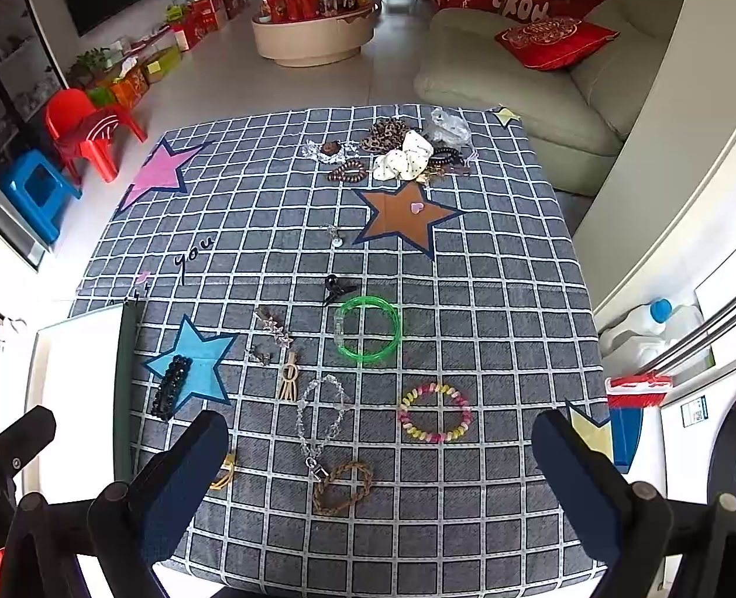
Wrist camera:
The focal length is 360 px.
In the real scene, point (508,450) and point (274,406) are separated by 25.0 centimetres, point to point.
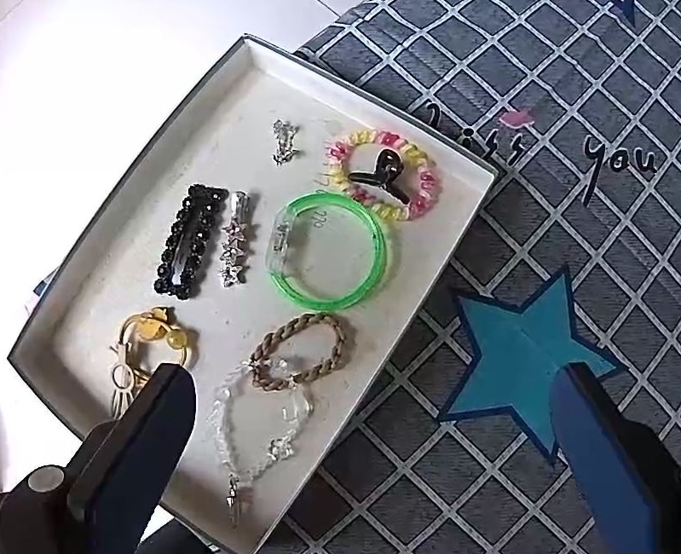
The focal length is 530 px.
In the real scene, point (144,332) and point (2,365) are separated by 83.9 centimetres, point to point.
